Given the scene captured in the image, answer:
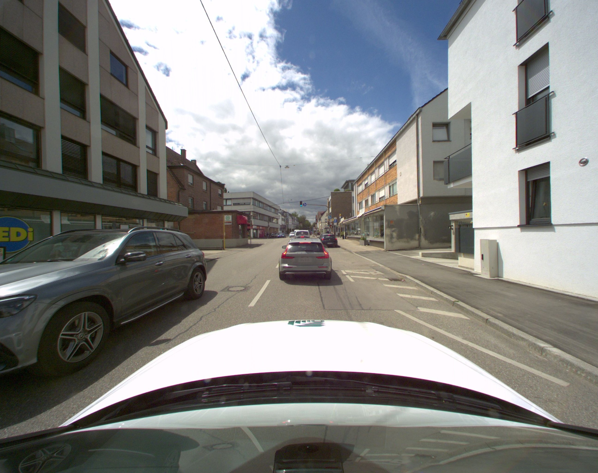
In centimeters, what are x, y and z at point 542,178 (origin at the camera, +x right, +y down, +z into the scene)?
(659, -155, 616)

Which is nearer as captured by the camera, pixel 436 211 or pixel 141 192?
pixel 141 192

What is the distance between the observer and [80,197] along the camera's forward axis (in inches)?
385

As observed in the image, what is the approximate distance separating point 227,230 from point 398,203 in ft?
60.9

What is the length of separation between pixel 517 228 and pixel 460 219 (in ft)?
21.7

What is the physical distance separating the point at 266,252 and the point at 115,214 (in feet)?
34.1

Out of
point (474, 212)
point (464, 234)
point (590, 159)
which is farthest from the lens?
point (464, 234)

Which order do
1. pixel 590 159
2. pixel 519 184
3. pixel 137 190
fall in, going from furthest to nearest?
pixel 137 190, pixel 519 184, pixel 590 159

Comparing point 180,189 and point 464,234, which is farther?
point 180,189

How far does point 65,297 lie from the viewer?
2791 mm

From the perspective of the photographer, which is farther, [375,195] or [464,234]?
[375,195]

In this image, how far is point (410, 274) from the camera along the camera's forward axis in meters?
7.89

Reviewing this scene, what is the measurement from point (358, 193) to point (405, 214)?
20.8 m

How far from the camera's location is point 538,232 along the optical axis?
6218 mm

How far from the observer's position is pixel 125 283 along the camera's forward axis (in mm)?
3392

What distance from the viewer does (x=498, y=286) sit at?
592 centimetres

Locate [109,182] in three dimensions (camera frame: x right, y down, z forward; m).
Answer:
(-11.00, -2.96, 12.73)

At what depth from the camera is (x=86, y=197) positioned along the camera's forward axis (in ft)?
32.9

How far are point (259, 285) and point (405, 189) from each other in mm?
16543

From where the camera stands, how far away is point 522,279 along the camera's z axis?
6396 millimetres

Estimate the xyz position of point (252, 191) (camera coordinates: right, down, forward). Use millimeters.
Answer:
(-13412, -11347, 59039)

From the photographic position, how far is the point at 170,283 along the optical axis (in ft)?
14.9

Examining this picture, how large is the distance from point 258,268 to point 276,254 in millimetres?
7034
